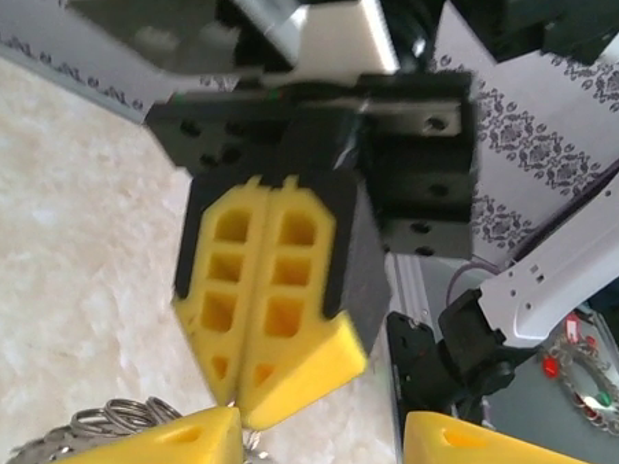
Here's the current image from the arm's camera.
[request] Could you check which is nearer to the camera, the spot at pixel 372,390 or the spot at pixel 551,132?
[reply] The spot at pixel 372,390
[request] The spot at pixel 10,113 further away than the spot at pixel 529,39?
[reply] Yes
[request] From where the camera stands, is the spot at pixel 600,251 or the spot at pixel 406,383 closer?
[reply] The spot at pixel 600,251
[request] Is the gap between the camera and the spot at pixel 347,105 smaller than 37 centimetres?
[reply] Yes
[request] What is the true 3D distance from the spot at pixel 551,132 to the spot at pixel 372,390, in cm?
[reply] 45 centimetres
